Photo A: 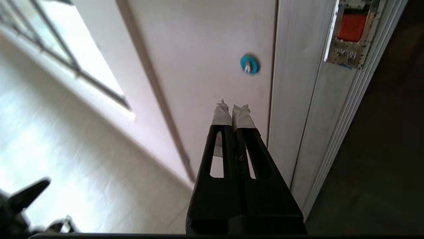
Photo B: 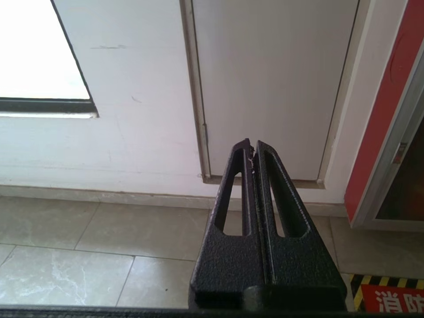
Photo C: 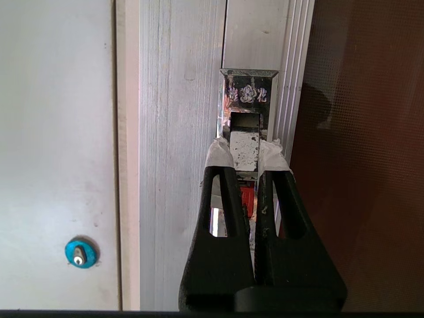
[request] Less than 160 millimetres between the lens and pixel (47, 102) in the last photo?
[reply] No.
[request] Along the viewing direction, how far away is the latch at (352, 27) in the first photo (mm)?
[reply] 292 millimetres.
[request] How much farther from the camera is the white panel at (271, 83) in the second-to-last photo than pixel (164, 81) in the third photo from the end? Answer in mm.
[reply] 209 millimetres.
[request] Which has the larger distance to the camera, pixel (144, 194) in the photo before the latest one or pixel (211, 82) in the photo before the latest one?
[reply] Pixel (144, 194) in the photo before the latest one.
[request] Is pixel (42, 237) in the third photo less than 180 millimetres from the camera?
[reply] No.
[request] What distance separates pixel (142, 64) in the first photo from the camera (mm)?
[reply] 802 millimetres.
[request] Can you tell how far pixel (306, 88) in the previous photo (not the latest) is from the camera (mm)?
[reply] 1012 millimetres.
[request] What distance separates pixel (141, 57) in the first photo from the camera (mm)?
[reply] 789 millimetres.
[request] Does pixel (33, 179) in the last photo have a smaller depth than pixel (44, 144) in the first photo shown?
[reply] Yes.
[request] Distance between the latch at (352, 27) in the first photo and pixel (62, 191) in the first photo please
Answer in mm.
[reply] 2255 millimetres.
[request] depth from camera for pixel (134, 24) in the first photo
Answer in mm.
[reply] 708 millimetres.
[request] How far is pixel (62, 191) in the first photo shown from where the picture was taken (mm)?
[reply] 1816 millimetres.
